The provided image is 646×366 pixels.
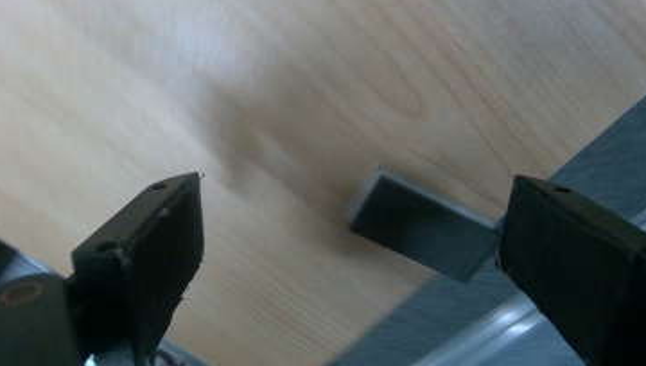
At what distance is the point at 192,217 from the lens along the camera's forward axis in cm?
9.2

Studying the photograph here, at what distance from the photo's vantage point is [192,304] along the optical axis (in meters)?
0.14

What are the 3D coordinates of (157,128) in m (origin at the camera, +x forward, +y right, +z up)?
(0.117, -0.050, 0.017)

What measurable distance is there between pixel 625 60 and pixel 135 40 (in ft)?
0.44

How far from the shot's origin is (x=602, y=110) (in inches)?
4.46

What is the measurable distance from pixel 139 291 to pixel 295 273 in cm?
7.7

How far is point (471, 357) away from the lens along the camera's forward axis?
0.499ft

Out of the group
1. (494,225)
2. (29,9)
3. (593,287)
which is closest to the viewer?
(593,287)

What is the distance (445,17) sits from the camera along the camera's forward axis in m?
0.10

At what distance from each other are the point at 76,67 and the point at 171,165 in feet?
0.13

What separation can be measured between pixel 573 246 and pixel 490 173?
0.164ft

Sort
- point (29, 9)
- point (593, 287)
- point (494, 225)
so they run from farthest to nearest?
point (494, 225)
point (29, 9)
point (593, 287)

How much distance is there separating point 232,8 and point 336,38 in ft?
0.10

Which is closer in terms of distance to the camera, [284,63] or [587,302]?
[587,302]

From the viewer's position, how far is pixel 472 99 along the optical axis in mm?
112

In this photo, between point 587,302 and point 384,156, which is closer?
point 587,302

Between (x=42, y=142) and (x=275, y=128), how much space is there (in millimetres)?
74

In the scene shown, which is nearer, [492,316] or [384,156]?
[384,156]

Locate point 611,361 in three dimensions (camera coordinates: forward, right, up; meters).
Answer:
(0.067, 0.048, -0.030)

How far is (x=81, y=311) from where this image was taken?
6.3cm

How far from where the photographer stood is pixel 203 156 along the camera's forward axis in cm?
12.1

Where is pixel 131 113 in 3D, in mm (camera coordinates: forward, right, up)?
(115, -57, 21)

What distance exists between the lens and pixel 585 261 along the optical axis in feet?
0.23
